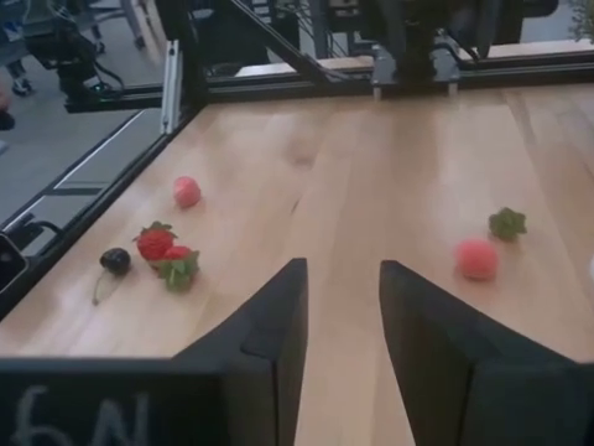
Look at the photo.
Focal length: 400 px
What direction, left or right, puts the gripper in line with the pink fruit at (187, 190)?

left

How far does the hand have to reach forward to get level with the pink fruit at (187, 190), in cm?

33.4 centimetres

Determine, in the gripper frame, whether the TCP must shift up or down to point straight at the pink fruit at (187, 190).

down

